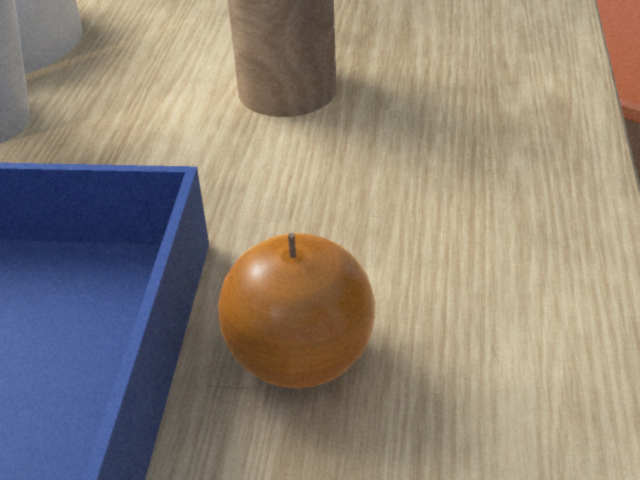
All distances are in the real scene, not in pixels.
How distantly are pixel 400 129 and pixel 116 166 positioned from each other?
0.167 m

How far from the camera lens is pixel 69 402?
35.0 centimetres

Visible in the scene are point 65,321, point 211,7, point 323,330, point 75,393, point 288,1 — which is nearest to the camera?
point 323,330

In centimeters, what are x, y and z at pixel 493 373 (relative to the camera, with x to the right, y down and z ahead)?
(6.9, 5.3, 35.7)

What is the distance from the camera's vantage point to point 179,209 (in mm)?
372

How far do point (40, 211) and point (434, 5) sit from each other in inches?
12.43

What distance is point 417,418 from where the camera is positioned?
0.342m

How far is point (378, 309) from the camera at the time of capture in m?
0.387

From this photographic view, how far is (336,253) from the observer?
337 millimetres

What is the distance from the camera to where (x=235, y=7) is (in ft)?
1.558

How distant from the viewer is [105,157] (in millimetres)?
482

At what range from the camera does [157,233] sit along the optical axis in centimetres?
41.6

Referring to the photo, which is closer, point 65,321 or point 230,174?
point 65,321

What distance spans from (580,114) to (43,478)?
1.107 feet

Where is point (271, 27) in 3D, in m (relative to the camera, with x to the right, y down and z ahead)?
(-0.025, -0.112, 0.470)

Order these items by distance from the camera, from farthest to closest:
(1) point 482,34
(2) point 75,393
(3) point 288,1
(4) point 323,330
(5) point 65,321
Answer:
(1) point 482,34 → (3) point 288,1 → (5) point 65,321 → (2) point 75,393 → (4) point 323,330

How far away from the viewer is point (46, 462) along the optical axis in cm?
32.9

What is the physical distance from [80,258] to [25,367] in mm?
67

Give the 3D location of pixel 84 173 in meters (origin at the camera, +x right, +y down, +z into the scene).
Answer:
(-0.104, -0.029, 0.397)

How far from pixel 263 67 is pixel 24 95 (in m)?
0.136

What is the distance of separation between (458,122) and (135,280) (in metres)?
0.202
